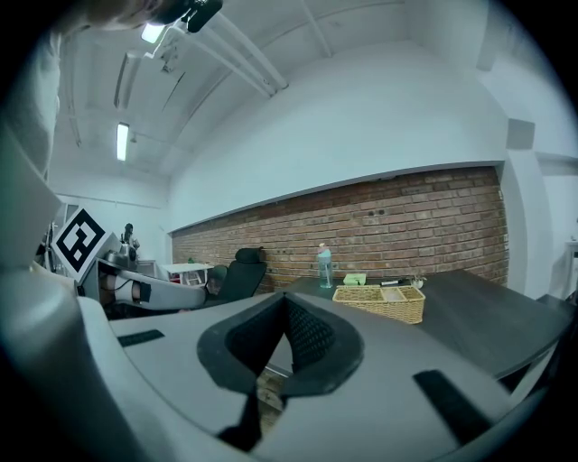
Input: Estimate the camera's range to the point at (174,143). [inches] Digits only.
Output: 81.3
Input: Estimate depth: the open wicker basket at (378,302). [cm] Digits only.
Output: 34.4
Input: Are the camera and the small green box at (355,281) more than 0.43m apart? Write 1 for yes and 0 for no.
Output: 1
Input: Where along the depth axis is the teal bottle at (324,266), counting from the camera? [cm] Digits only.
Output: 79.6
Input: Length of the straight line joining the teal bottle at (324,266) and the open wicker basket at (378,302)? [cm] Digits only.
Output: 45.6
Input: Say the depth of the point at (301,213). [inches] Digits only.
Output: 45.0
